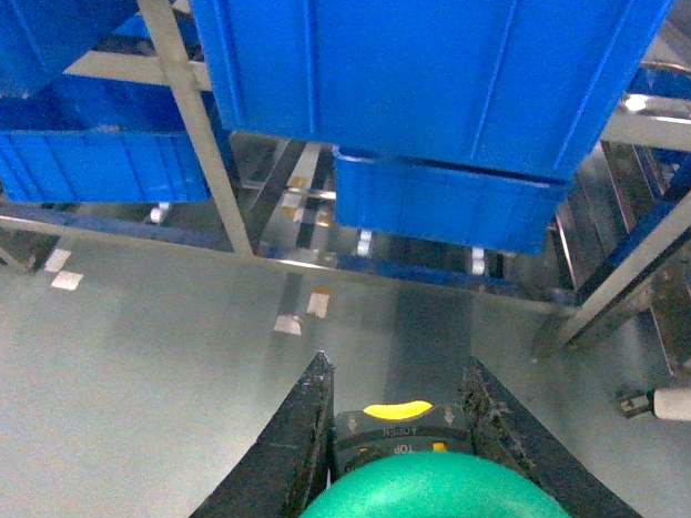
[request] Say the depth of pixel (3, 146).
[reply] About 33.4 inches
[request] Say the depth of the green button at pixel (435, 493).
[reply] About 2.4 inches
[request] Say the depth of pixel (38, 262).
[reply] About 46.8 inches
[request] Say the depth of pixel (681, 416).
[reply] About 32.0 inches
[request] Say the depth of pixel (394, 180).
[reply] About 31.9 inches
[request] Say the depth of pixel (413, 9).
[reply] About 11.6 inches
